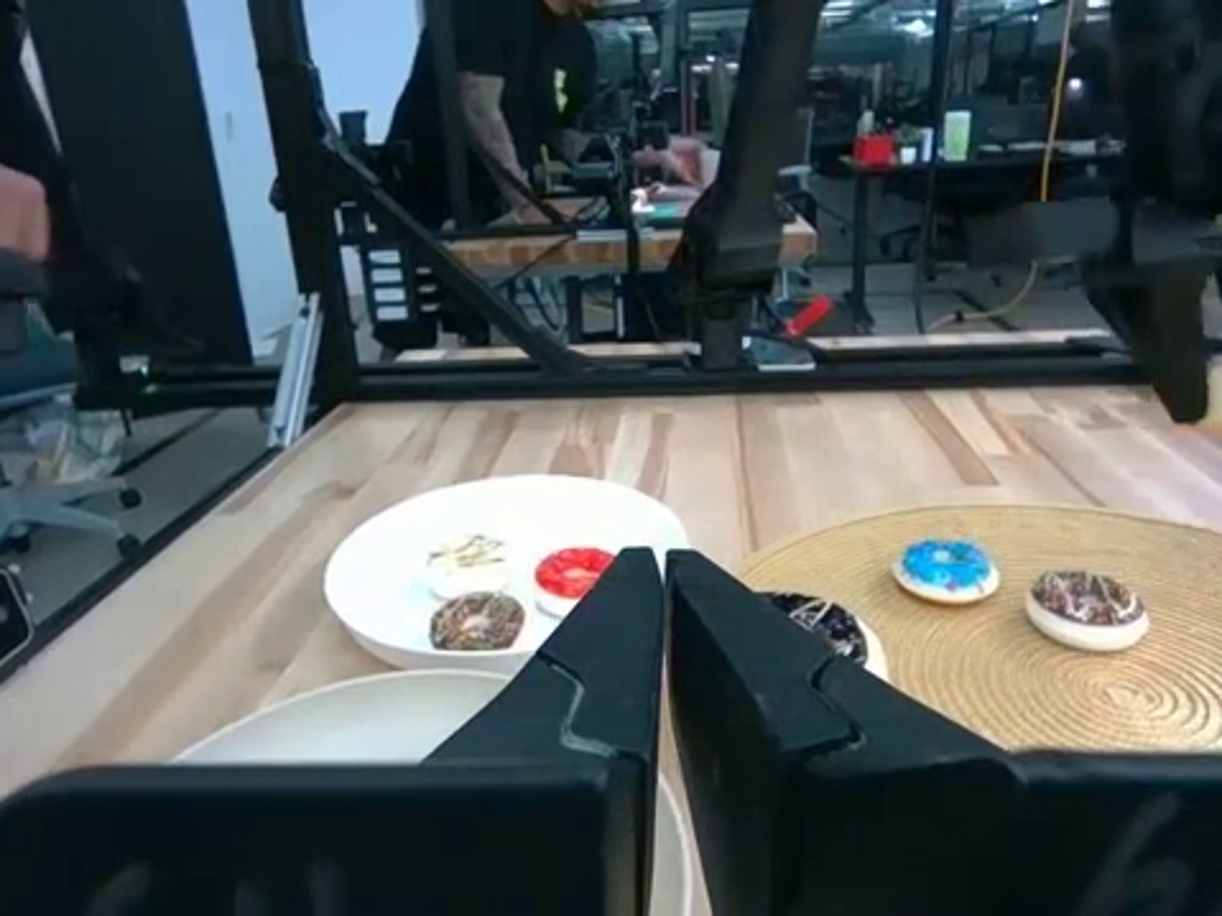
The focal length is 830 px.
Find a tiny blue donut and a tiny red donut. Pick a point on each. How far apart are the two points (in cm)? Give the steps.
Tiny blue donut: pixel (947, 567), depth ~ 42.2 cm
Tiny red donut: pixel (575, 567), depth ~ 43.5 cm
Offset in the image plane ~ 19.0 cm
Depth offset = 43.5 - 42.2 = 1.3 cm
Total distance = sqrt(offset in the image plane**2 + depth offset**2) = sqrt(19.0**2 + 1.3**2) = 19.0 cm
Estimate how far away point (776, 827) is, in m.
0.06
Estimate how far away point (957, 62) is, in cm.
371.6
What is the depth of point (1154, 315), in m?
0.32
